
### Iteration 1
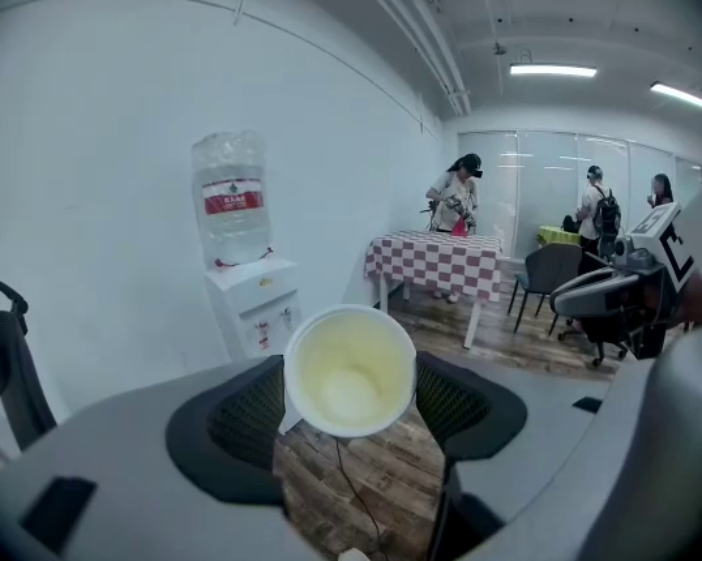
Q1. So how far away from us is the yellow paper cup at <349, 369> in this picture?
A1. 11 cm.

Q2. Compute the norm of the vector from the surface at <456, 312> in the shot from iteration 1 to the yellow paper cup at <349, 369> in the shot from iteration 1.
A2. 191 cm.

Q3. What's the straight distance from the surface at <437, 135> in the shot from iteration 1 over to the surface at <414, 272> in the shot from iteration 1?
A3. 270 cm.


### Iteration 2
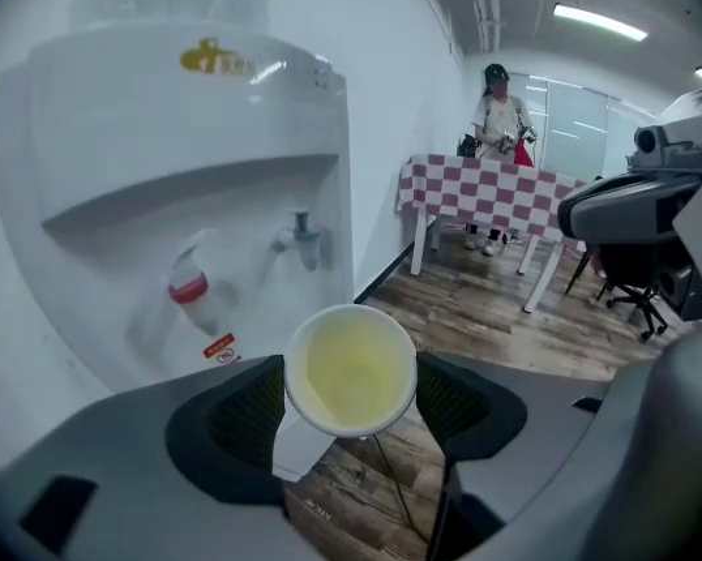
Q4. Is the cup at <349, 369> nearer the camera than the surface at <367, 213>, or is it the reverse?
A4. The cup at <349, 369>.

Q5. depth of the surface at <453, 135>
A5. 153 cm.

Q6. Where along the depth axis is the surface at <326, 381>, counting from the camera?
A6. 10 cm.

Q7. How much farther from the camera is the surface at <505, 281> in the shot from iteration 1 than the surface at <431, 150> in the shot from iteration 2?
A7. 105 cm.

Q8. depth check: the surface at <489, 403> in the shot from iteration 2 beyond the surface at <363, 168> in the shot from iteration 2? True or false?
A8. False.

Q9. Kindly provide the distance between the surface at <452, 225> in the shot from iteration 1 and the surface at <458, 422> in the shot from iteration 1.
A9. 183 cm.

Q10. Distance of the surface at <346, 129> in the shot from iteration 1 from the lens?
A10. 108 cm.

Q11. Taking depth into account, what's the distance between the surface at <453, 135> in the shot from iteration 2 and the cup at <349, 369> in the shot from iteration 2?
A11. 230 cm.

